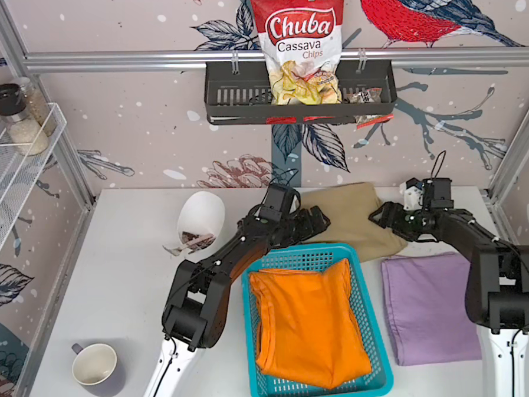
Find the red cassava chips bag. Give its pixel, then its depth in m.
(302, 60), 0.854 m
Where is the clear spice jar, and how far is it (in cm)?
(39, 106), 87.1 cm
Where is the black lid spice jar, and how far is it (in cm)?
(28, 138), 84.4 cm
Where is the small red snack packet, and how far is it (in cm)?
(383, 118), 91.8 cm
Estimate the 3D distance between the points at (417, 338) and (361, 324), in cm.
12.9
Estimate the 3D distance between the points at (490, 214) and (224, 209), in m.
0.767
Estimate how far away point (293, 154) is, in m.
1.201
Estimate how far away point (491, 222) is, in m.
1.184
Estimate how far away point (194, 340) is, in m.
0.688
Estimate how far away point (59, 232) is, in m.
1.178
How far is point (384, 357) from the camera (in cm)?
81.4
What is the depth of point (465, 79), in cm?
104.3
